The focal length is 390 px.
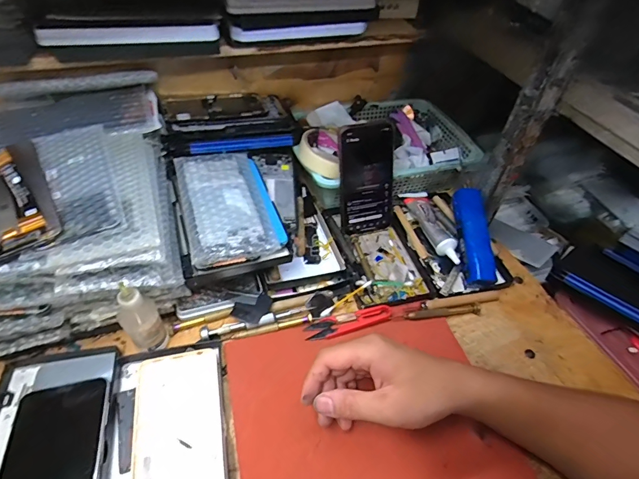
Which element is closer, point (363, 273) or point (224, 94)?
point (363, 273)

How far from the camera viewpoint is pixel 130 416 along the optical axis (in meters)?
0.36

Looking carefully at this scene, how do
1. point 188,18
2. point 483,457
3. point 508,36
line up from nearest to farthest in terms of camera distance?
point 483,457, point 188,18, point 508,36

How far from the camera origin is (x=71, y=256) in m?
0.33

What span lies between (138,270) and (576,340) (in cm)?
48.1

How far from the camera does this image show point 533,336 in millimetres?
450

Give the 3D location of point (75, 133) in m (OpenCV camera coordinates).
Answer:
(-0.261, -0.113, 0.416)

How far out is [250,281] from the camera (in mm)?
468

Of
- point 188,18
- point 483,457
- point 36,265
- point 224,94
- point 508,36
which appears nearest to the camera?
point 36,265

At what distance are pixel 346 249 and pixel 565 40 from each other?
1.039ft

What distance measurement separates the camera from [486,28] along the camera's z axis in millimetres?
500

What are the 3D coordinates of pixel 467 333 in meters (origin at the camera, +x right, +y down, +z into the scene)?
(0.171, 0.109, 0.449)

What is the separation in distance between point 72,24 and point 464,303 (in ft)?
1.69

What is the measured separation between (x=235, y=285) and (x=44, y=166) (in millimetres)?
226

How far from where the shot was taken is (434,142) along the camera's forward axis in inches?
25.07

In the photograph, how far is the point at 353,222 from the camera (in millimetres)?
536

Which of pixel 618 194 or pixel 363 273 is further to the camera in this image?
pixel 618 194

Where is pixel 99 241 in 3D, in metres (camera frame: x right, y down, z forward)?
(-0.191, 0.002, 0.336)

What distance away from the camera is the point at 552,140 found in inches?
29.63

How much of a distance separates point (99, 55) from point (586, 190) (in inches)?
32.55

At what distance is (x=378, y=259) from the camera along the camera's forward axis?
519 millimetres

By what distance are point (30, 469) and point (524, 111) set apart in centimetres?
59.7

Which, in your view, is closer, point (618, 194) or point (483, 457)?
point (483, 457)
